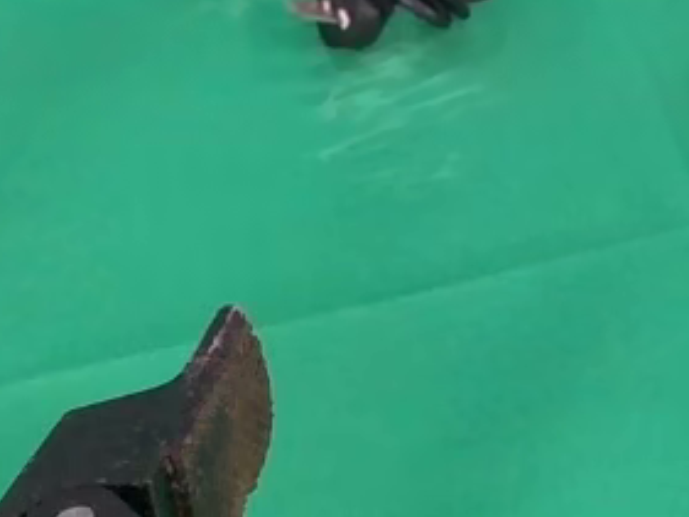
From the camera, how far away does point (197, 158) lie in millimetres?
421

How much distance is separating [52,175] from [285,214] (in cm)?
8.5

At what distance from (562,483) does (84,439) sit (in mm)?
267

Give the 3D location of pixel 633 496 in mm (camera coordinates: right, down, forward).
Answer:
(100, 82, 358)

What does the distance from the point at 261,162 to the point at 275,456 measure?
0.387 feet

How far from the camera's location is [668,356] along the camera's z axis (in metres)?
0.385

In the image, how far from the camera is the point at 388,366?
1.248 feet

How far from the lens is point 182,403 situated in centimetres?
12.6

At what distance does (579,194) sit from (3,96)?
223mm

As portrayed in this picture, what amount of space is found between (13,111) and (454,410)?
0.201m

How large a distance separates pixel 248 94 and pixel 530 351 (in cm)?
15.3

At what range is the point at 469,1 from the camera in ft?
1.426

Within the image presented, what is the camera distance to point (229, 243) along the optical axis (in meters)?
0.403

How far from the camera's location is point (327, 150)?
0.425 meters

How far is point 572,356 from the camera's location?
1.260 ft

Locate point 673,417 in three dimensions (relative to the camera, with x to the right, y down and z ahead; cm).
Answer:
(11.8, 5.8, 37.2)

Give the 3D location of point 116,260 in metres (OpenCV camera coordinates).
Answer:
(-0.078, 0.001, 0.398)

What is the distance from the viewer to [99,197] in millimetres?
412
